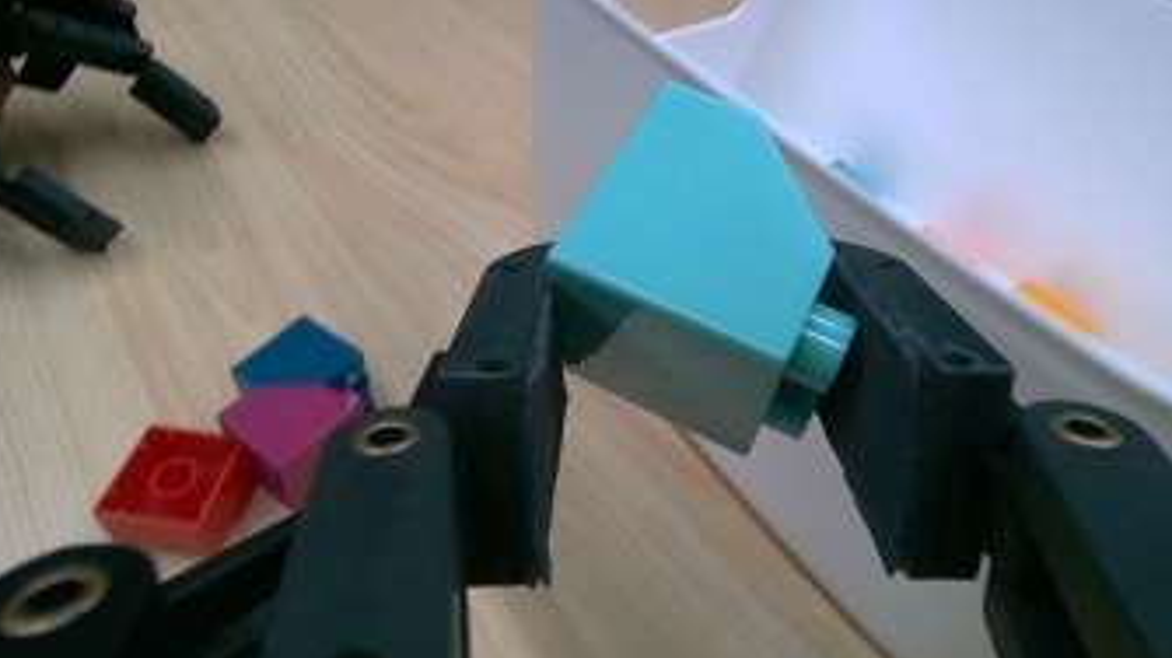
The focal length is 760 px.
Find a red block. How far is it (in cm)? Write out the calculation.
Location: (173, 502)
Edges: (127, 460), (232, 523)
Size in the image = sqrt((232 - 127)^2 + (523 - 460)^2) = 122 px
Physical size: about 3.7 cm
Depth = focal length * physical size / size in the image = 760 * 3.7 / 122 = 23.0 cm
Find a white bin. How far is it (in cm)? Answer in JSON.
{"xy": [1047, 131], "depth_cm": 30.1}
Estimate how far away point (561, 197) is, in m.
0.287
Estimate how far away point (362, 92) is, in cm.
42.8
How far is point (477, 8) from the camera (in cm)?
51.3
